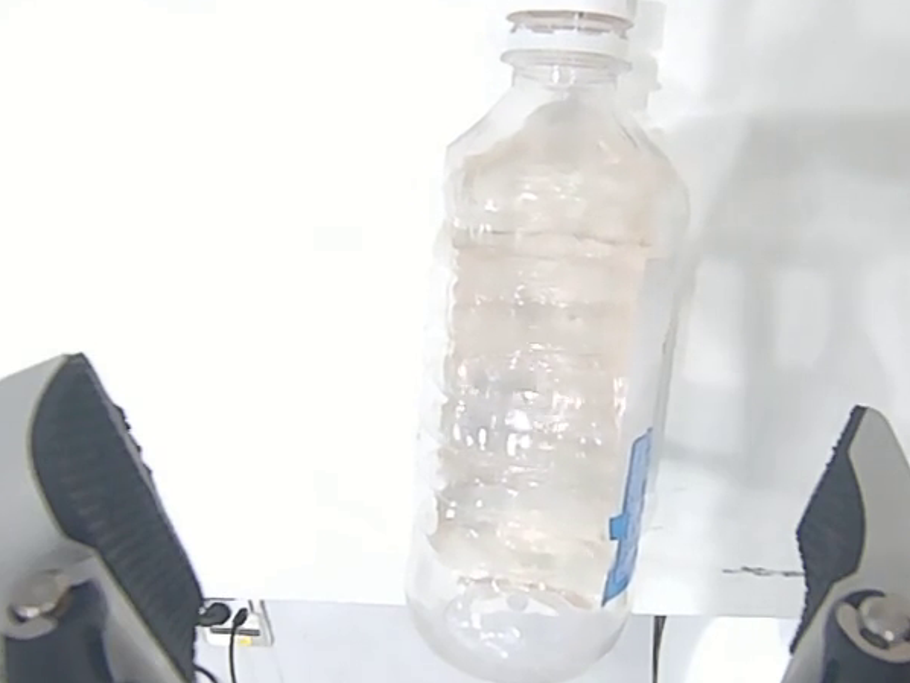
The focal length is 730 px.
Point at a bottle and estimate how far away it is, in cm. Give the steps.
Location: (565, 203)
Edges: (444, 310), (671, 332)
Size in pixels = sqrt((671 - 444)^2 + (332 - 310)^2) = 228 px
Actual size ≈ 5.9 cm
Depth = focal length * actual size / size in pixels = 730 * 5.9 / 228 = 18.9 cm
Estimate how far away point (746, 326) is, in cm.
21.4
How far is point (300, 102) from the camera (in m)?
0.223
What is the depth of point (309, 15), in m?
0.215
